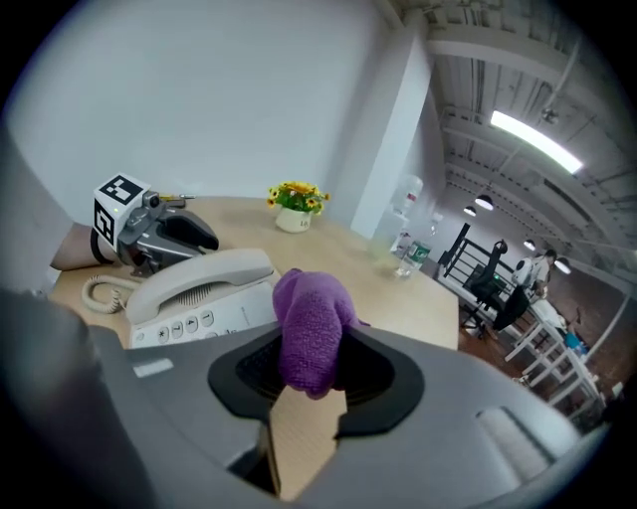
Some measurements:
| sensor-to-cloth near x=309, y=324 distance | 8 cm |
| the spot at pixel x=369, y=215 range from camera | 124 cm |
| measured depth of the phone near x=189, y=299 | 14 cm |
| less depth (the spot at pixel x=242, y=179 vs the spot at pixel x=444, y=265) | the spot at pixel x=242, y=179 |
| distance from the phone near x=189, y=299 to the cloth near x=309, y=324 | 16 cm |
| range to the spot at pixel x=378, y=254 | 51 cm |
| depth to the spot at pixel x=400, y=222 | 149 cm |
